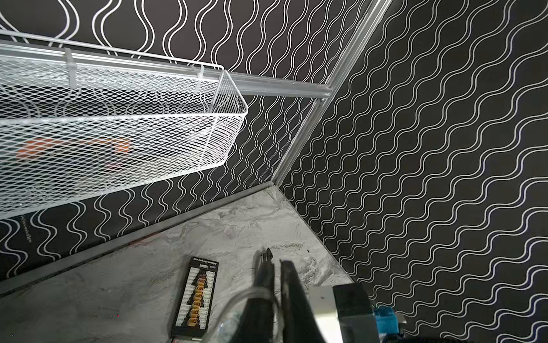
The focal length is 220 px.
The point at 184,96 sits 345 mm from the camera.
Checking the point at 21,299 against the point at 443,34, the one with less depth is the point at 21,299.
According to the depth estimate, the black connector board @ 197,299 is 489 mm from the camera.
